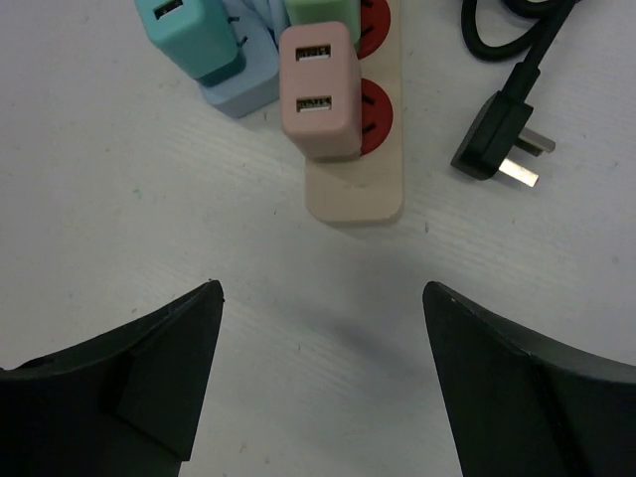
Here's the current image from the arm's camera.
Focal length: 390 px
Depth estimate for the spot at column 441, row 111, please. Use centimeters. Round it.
20 cm
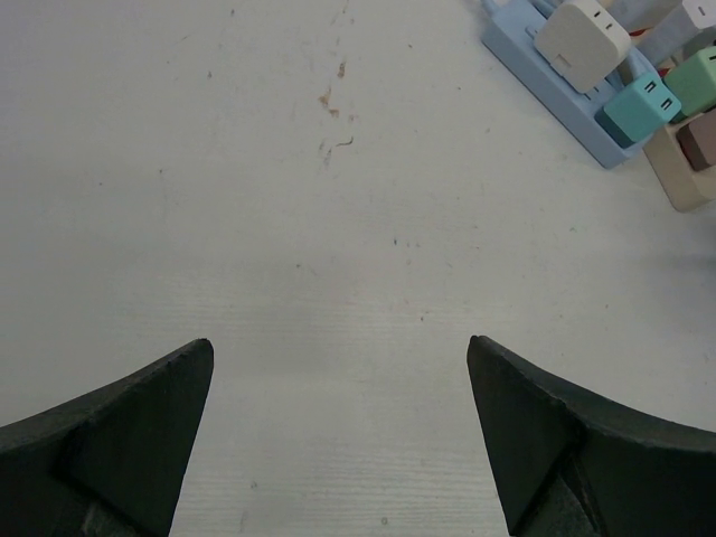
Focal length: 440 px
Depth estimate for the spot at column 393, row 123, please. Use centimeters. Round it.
36 cm
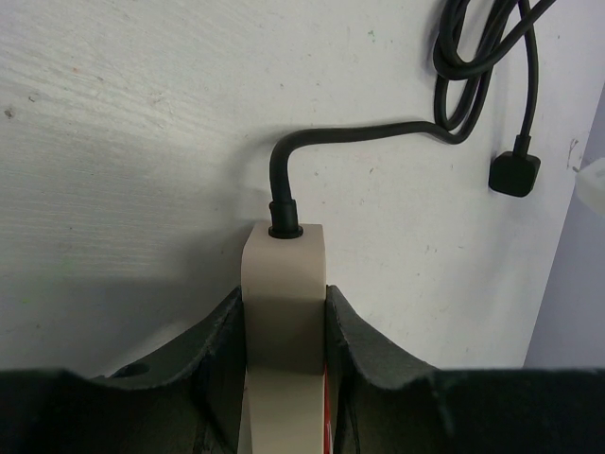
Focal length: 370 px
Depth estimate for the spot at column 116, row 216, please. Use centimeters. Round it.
12 cm
